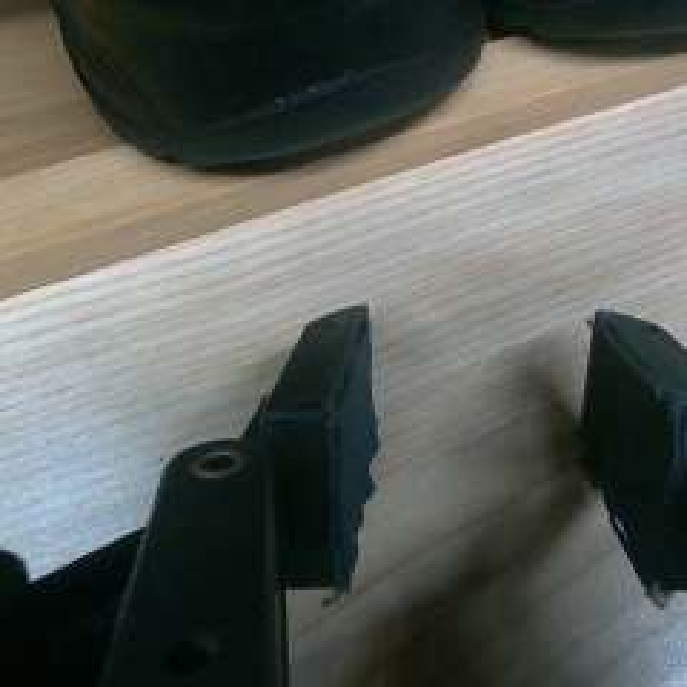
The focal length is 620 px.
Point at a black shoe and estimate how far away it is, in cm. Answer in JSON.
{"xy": [227, 81], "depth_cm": 10.3}
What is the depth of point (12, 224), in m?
0.117
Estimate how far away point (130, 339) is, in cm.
11.7
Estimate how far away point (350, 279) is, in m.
0.124
